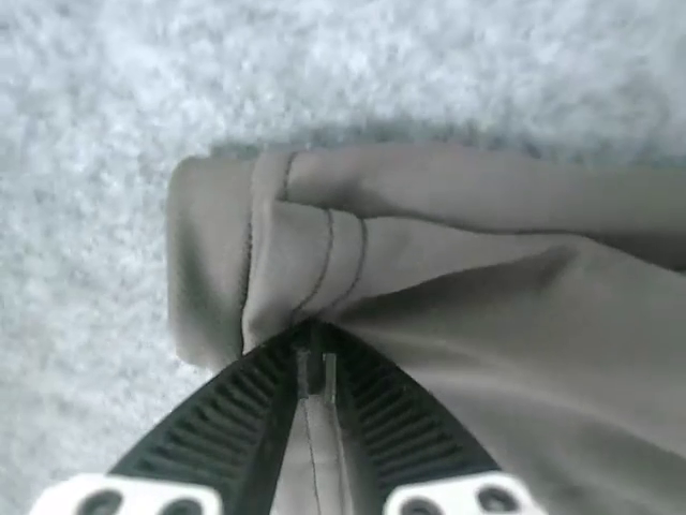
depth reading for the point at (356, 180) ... 10.6 cm
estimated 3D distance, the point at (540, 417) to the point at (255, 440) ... 9.2 cm
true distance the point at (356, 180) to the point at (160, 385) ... 10.3 cm
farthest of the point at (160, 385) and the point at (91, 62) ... The point at (160, 385)
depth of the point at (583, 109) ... 10.0 cm
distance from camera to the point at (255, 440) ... 8.9 cm
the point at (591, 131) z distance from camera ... 10.2 cm
